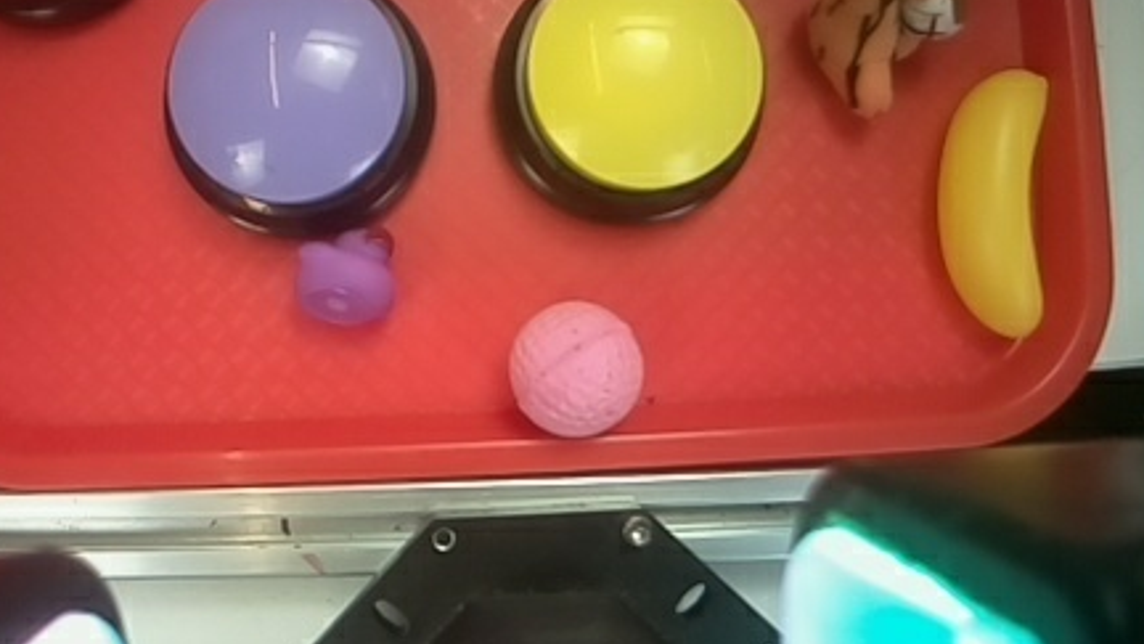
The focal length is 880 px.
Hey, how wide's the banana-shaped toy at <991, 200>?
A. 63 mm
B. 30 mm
B. 30 mm
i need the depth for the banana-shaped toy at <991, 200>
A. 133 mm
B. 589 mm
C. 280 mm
C. 280 mm
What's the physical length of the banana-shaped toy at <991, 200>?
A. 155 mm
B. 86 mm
B. 86 mm
